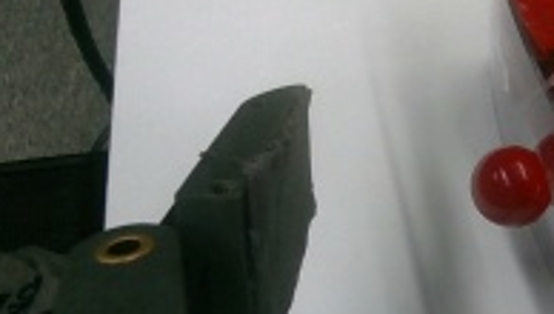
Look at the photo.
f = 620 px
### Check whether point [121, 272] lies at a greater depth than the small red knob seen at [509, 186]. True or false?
False

